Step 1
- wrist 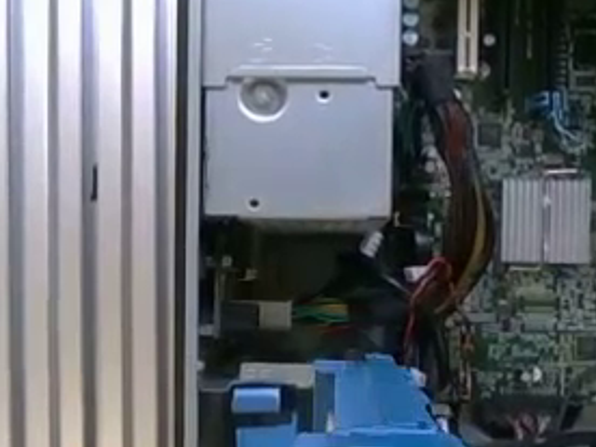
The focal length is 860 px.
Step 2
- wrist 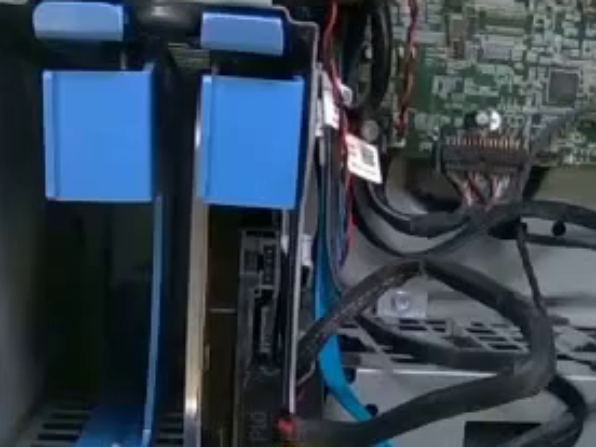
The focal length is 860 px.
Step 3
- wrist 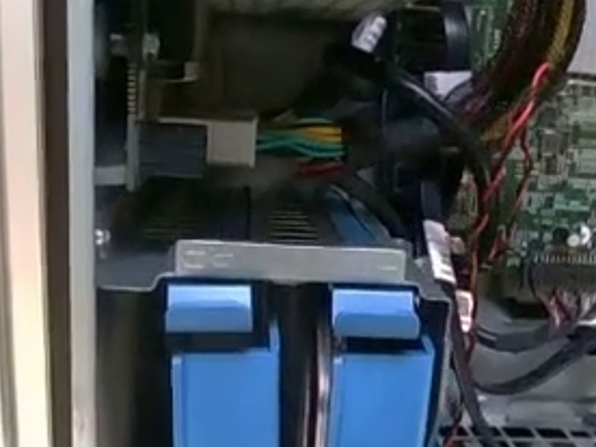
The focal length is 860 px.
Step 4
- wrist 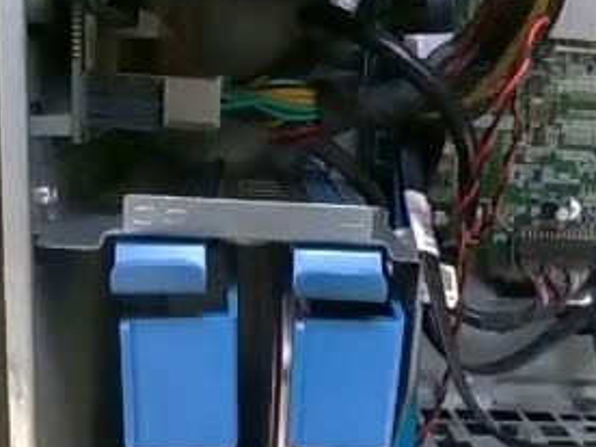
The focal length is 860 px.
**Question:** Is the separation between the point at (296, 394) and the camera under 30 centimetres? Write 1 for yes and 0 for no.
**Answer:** 1

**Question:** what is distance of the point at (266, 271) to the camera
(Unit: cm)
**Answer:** 17.1 centimetres.

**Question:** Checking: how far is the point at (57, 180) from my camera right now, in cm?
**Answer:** 15.5 centimetres.

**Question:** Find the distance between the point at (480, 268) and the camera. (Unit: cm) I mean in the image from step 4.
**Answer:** 30.8 centimetres.

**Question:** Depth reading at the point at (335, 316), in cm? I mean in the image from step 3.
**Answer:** 16.6 centimetres.

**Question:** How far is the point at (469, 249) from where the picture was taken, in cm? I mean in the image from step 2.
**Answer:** 32.6 centimetres.

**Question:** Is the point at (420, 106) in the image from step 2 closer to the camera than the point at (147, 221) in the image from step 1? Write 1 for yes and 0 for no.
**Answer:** 1

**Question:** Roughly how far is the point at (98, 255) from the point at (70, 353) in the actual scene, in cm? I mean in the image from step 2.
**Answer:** 3.9 centimetres.

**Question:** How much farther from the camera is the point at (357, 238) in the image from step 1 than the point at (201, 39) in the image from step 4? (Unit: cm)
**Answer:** 13.4 centimetres.

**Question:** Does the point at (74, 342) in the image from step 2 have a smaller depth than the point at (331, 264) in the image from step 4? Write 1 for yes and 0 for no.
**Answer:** 0

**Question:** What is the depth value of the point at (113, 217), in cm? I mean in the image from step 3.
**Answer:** 17.2 centimetres.

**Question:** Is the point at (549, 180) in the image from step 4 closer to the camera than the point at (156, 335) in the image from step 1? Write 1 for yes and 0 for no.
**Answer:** 1

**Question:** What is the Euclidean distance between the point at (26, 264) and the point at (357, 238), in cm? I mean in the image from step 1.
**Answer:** 17.4 centimetres.

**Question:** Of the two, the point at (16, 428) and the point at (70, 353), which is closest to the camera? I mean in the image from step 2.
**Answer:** The point at (16, 428).

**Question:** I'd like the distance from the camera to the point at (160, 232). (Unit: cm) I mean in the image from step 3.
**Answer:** 18.5 centimetres.

